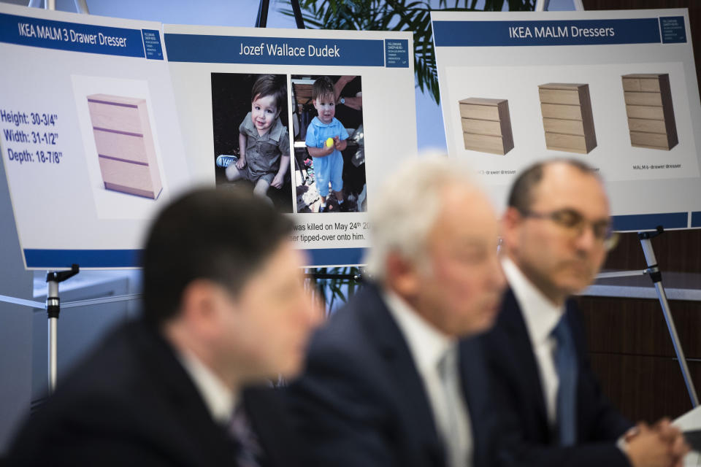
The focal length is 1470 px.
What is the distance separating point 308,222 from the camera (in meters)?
6.58

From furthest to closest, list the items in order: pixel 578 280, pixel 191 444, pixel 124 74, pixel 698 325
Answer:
pixel 698 325 → pixel 124 74 → pixel 578 280 → pixel 191 444

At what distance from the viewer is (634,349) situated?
8.21 metres

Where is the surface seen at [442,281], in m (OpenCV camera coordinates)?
(0.14, 0.07, 2.30)

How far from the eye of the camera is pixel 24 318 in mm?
7910

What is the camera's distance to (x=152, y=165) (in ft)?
19.8

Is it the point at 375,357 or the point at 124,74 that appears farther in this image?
the point at 124,74

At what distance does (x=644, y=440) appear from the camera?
9.76 feet

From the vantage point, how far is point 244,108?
6477 millimetres

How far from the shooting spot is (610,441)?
11.6 feet

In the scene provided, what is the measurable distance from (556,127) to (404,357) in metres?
4.64

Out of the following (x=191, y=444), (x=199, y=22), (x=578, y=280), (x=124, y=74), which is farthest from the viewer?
(x=199, y=22)

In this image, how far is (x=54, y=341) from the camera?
5270 mm

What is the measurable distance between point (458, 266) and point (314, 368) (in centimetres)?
28

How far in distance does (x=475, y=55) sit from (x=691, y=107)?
1.08m

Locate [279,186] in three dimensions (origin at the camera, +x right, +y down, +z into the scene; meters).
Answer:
(-0.31, -0.21, 6.51)

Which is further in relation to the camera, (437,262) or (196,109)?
(196,109)

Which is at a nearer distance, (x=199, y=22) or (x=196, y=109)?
(x=196, y=109)

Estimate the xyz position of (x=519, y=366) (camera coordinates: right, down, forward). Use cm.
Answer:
(34, 27, 299)

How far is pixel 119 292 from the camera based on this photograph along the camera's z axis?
11.1 meters

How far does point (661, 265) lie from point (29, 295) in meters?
3.91

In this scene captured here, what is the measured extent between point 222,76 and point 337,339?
169 inches

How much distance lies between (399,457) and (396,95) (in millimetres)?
4743
